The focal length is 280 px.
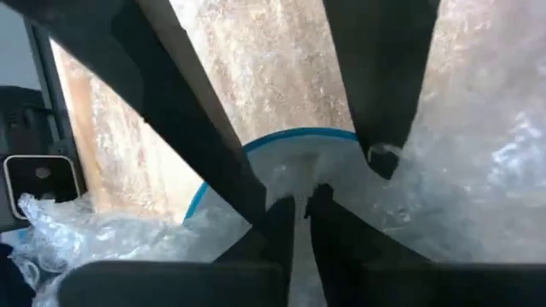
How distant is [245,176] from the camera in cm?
9.1

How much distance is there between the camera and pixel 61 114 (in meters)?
0.226

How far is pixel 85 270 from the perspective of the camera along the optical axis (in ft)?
0.112

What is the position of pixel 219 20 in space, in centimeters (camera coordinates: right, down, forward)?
(-4.0, -10.0, 20.6)

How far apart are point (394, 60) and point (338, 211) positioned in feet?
0.155

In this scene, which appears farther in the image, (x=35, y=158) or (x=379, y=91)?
(x=35, y=158)

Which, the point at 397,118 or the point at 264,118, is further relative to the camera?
the point at 264,118

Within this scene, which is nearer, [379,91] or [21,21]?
[379,91]

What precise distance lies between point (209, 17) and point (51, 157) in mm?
154

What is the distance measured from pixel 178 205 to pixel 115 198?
52mm

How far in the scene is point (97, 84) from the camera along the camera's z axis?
0.226 m

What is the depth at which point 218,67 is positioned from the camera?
20.4cm

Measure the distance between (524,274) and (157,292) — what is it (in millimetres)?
46

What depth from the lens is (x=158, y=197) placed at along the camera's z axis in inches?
8.25

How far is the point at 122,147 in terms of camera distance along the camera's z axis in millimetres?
219

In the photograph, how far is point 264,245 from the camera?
6.4cm

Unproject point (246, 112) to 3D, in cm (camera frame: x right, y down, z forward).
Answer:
(-1.8, -2.9, 19.5)
